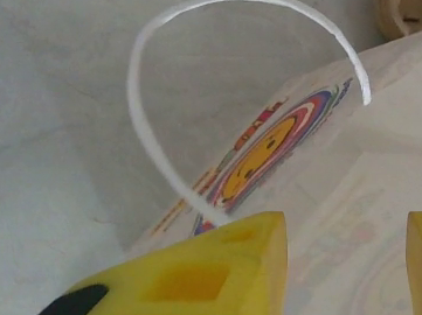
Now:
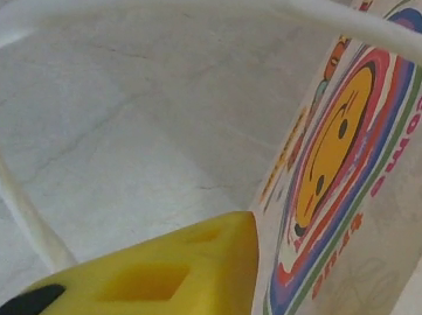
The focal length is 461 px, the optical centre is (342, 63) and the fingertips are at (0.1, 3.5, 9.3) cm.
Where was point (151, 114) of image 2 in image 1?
[77, 145]
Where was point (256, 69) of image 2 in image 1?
[177, 132]
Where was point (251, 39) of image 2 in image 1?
[182, 108]
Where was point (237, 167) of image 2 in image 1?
[133, 209]
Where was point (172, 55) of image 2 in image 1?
[115, 102]
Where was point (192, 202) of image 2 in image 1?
[81, 231]
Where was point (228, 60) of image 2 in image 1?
[157, 119]
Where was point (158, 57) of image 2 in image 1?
[103, 100]
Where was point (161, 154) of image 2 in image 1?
[71, 182]
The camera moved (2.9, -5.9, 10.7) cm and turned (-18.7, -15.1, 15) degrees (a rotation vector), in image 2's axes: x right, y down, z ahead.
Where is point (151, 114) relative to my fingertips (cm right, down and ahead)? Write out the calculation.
Same point in image 1: (77, 145)
Lens distortion: small
Corrected for the turn = (77, 145) rotated by (18.7, 15.1, -15) degrees = (231, 37)
Disparity in x = 231 - 151 = 80 px
Pixels from centre = 231 - 342 = -111 px
Depth = (focal length · move right - pixels from centre · move ahead) / disparity = (461 · 2.9 - (-111) · 10.7) / 80 = (1336.9 - (-1187.7)) / 80 = 2524.6 / 80 = 31.6 cm
Right of the camera = (x - centre x) · depth / focal length = (151 - 342) · 31.6 / 461 = -13.1 cm
Down from the camera = (y - centre y) · depth / focal length = (114 - 63) · 31.6 / 461 = 3.5 cm
From the fingertips = (right, down, depth) - fingertips = (-13.1, 3.5, 31.6) - (0.1, 3.5, 9.3) = (-13.2, 0.0, 22.3) cm
Would the fingertips close on that exact spot? no
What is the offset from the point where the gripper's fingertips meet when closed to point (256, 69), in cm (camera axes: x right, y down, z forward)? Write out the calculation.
Same point in image 1: (177, 132)
Lens distortion: small
Corrected for the turn = (177, 132) rotated by (18.7, 15.1, -15) degrees = (308, 4)
Disparity in y = 4 - 69 = -65 px
Pixels from centre = 4 - 63 = -59 px
Depth = (focal length · move down - pixels from centre · move ahead) / disparity = (461 · (-5.9) - (-59) · 10.7) / (-65) = (-2719.9 - (-631.3)) / (-65) = -2088.6 / (-65) = 32.1 cm
Right of the camera = (x - centre x) · depth / focal length = (256 - 342) · 32.1 / 461 = -6.0 cm
Down from the camera = (y - centre y) · depth / focal length = (69 - 63) · 32.1 / 461 = 0.4 cm
From the fingertips = (right, down, depth) - fingertips = (-6.0, 0.4, 32.1) - (0.1, 3.5, 9.3) = (-6.1, -3.1, 22.8) cm
Would the fingertips close on that exact spot? no
